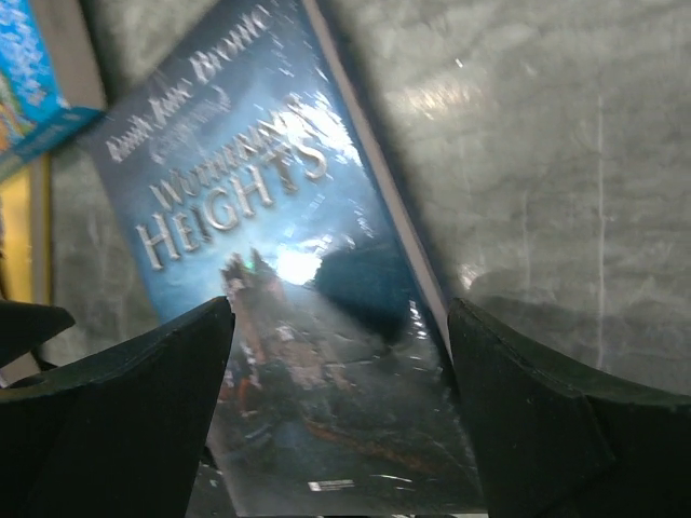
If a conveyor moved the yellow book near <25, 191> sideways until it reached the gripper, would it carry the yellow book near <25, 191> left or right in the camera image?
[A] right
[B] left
A
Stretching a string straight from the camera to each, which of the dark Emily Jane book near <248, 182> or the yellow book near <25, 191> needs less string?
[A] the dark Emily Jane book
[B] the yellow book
A
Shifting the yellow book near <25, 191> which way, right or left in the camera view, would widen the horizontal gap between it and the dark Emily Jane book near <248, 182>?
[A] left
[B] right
A
